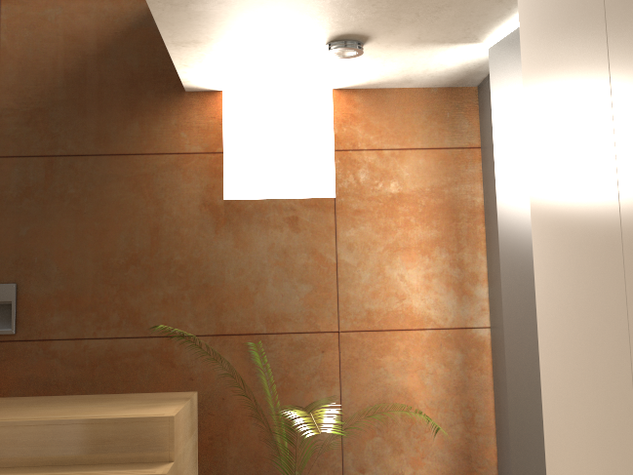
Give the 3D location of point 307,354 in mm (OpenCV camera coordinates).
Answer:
(-46, 613, 4588)

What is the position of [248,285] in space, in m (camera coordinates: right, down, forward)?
(-0.36, 0.25, 4.60)

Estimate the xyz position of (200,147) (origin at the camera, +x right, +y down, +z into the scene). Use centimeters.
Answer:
(-63, -48, 465)

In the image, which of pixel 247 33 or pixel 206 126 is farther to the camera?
pixel 206 126

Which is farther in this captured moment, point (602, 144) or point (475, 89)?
point (475, 89)

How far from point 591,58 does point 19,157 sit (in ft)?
10.6

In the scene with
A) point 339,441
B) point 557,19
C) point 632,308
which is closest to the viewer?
point 632,308

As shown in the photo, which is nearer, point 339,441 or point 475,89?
point 339,441

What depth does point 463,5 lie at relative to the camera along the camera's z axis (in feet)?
11.2

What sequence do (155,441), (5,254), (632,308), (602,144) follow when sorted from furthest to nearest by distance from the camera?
1. (5,254)
2. (155,441)
3. (602,144)
4. (632,308)

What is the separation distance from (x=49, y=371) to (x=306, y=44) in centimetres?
216

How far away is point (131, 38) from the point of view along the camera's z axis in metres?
4.68

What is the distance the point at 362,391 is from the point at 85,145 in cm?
197

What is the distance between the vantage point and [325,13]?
3458 mm

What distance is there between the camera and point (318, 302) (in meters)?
4.61

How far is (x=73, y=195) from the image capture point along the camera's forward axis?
460cm

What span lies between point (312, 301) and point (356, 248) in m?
0.37

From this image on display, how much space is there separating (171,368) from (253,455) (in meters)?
0.62

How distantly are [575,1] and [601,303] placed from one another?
0.89 metres

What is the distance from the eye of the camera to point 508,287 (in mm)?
3764

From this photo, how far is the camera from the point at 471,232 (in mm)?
4676

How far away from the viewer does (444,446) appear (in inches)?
180

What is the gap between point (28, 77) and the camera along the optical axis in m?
4.64
